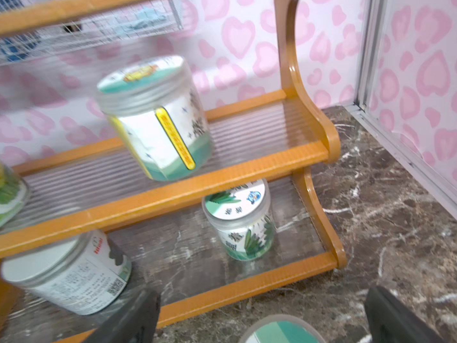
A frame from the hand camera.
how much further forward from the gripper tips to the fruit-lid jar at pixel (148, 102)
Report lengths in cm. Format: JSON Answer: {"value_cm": 11.4}
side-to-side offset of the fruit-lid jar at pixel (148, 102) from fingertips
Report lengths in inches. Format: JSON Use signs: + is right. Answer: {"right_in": -3.5}
